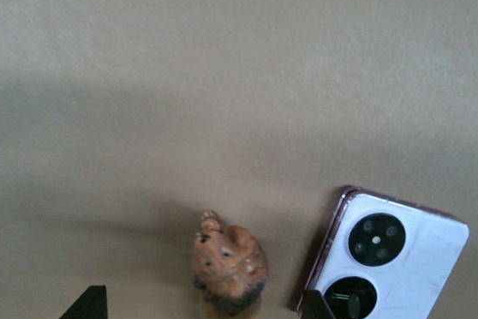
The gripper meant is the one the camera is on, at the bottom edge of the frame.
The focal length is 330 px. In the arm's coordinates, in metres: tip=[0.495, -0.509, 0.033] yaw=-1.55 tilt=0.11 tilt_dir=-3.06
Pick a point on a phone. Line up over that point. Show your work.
Phone: at (388, 255)
Where the gripper would land: (205, 309)
Offset right in the picture ≈ 0.098 m
Offset up in the picture ≈ 0.019 m
Picture right, in the arm's axes = (cos(yaw), sin(yaw)) = (cos(-1.55), sin(-1.55)) = (0.021, -1.000)
Picture up, in the arm's axes = (-sin(yaw), cos(yaw)) = (1.000, 0.021)
Move = offset right × picture right + offset up × picture up = 0.098 × (0.021, -1.000) + 0.019 × (1.000, 0.021) = (0.021, -0.098) m
Goal = tip + move = (0.495, -0.509) + (0.021, -0.098) = (0.516, -0.607) m
Distance to move = √(0.021² + (-0.098)²) = 0.100 m
Lined up to begin with (within 0.02 m)? 0.100 ≥ 0.02, so no
